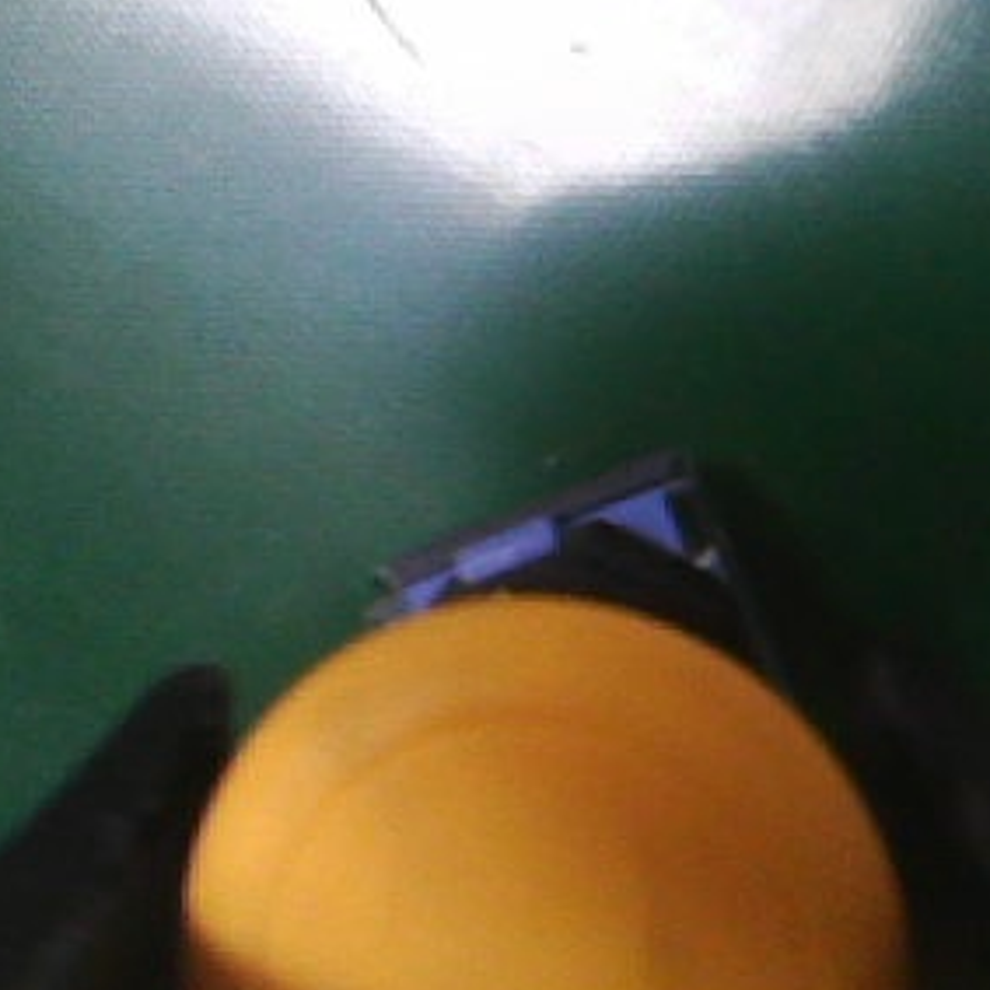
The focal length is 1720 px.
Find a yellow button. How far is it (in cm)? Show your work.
Location: (547, 928)
Edge pixels: (187, 897), (897, 897)
Apparent size = 897 − 187 = 710 px
True size ≈ 3.4 cm
Depth = focal length × true size ÷ apparent size = 1720 × 3.4 ÷ 710 = 8.2 cm
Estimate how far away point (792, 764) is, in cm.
8.4
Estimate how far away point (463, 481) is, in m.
0.16
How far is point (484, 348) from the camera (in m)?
0.16
